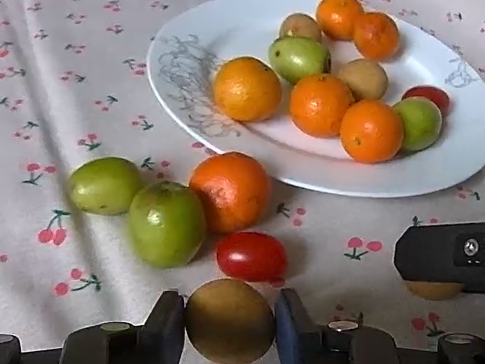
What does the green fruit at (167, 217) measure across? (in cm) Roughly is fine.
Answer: 3
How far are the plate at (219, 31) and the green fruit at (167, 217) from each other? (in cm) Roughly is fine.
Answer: 18
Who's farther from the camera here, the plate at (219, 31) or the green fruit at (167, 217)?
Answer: plate
